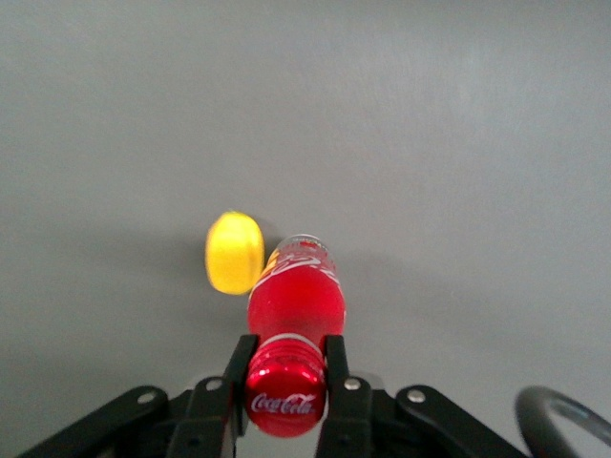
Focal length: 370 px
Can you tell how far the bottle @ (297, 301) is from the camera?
15.3cm

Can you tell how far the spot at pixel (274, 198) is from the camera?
36.9cm

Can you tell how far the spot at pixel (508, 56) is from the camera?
34.2cm

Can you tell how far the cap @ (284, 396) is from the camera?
10.7cm

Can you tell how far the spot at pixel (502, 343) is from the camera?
39.6cm

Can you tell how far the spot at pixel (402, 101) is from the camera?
35.0cm

